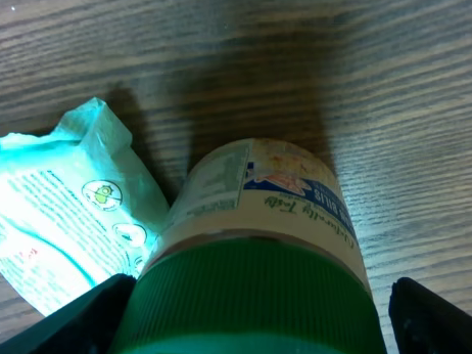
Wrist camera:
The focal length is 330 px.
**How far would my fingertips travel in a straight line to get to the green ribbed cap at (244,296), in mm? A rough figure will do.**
32

